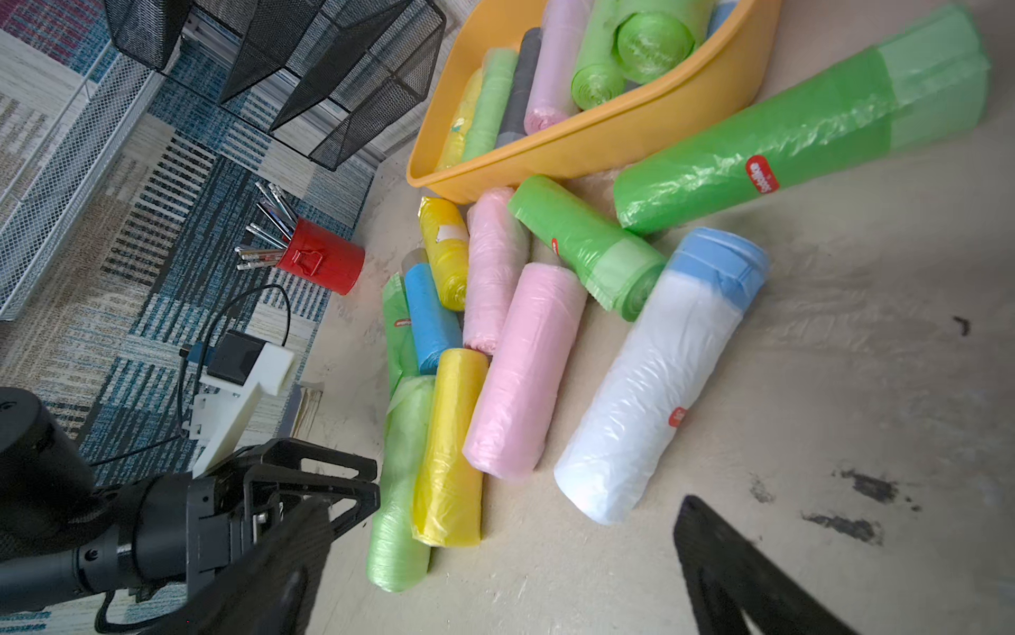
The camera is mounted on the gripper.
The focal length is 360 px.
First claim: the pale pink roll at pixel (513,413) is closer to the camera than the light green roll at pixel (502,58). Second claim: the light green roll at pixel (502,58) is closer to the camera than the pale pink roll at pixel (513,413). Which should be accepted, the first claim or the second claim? The first claim
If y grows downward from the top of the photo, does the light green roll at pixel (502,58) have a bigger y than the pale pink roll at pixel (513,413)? No
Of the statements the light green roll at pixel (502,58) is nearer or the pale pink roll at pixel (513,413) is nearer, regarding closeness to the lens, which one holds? The pale pink roll is nearer
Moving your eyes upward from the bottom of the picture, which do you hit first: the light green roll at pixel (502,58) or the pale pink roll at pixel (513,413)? The pale pink roll
